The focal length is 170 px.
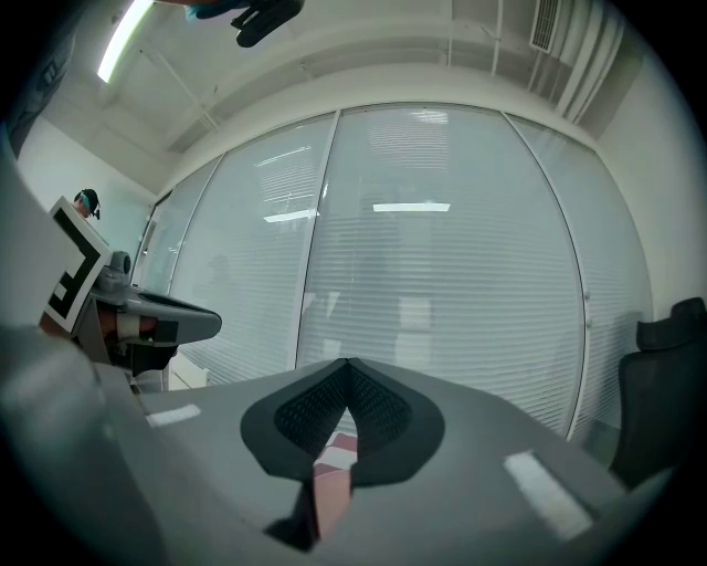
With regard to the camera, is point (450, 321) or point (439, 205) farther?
point (439, 205)

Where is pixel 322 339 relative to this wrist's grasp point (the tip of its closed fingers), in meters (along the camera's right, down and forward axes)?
(-0.100, 0.139, 0.411)

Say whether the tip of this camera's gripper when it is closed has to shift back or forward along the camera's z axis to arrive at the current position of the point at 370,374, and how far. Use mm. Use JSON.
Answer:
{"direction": "back", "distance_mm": 22}

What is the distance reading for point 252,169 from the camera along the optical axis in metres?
0.80

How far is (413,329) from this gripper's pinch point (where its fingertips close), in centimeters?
41.9

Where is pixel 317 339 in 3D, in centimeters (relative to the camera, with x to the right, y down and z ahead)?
(-12.3, 19.4, 52.0)

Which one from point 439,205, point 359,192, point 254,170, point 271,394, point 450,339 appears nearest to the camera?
point 271,394

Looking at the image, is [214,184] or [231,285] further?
[214,184]

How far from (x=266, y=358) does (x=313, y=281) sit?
336 mm

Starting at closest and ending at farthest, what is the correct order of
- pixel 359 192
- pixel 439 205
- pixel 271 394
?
pixel 271 394 < pixel 439 205 < pixel 359 192

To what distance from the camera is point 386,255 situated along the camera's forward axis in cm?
53.1

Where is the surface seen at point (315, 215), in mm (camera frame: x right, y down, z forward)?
(-155, -256, 617)

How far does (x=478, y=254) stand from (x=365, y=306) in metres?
0.41

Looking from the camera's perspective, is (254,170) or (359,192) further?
(254,170)

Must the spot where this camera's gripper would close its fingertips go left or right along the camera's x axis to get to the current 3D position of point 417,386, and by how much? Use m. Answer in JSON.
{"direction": "right", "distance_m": 0.037}

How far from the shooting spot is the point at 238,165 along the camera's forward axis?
34.04 inches

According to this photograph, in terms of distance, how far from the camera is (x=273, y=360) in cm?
53.1

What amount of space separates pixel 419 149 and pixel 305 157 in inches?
21.85

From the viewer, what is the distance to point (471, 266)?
468 millimetres

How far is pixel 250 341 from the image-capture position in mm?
565

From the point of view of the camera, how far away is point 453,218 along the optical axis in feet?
1.67

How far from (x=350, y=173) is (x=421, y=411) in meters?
0.77

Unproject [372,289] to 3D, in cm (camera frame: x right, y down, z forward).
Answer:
(5.5, 2.6, 51.9)

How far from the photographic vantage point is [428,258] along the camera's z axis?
0.50m

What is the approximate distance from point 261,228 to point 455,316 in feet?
2.71

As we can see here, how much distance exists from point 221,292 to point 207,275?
6.65 inches

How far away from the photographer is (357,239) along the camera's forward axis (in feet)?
1.85
